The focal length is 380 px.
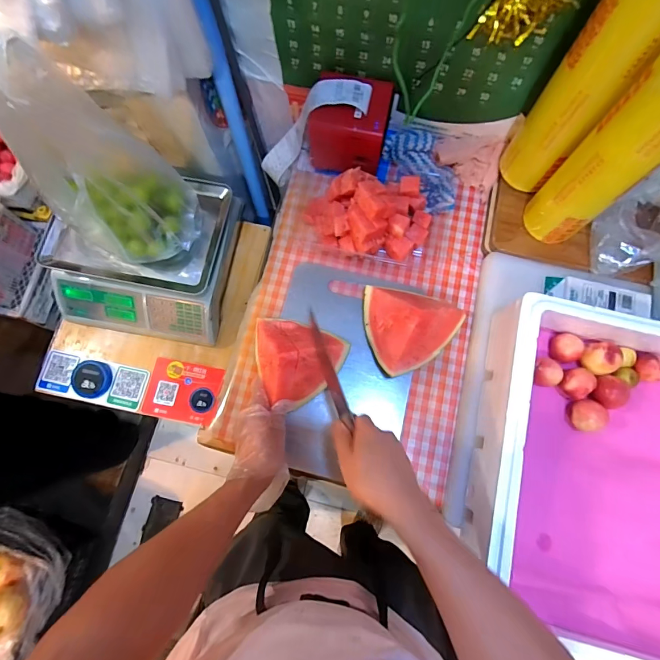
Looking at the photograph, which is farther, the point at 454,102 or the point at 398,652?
the point at 454,102

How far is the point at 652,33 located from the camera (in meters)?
0.408

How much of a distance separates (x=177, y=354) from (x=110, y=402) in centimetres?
16.7

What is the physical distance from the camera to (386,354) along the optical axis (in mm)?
575

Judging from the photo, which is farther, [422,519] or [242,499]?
[242,499]

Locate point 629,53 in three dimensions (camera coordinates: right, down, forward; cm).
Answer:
(34.5, -31.9, 43.3)

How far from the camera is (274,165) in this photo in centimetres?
76.2

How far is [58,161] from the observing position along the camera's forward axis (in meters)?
0.472

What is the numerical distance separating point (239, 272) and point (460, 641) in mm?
739

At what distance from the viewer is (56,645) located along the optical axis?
27.8 cm

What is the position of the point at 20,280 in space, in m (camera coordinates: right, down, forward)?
(-0.890, -0.142, 1.080)

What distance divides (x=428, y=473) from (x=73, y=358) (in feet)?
2.503

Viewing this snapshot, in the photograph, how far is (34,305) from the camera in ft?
3.614

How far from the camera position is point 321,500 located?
1317mm

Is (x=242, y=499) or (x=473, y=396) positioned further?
(x=473, y=396)

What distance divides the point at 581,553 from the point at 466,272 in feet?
1.431

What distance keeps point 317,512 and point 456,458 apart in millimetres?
882

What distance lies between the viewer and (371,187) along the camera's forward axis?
606 mm

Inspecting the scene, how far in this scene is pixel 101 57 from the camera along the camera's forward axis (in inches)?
19.65

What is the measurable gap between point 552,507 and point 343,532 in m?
0.781

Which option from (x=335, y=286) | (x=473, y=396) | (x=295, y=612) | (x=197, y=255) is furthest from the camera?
(x=197, y=255)

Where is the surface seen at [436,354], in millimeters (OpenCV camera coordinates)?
(170, 39, 599)

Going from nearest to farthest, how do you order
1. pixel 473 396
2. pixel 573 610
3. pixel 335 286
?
pixel 573 610 < pixel 473 396 < pixel 335 286
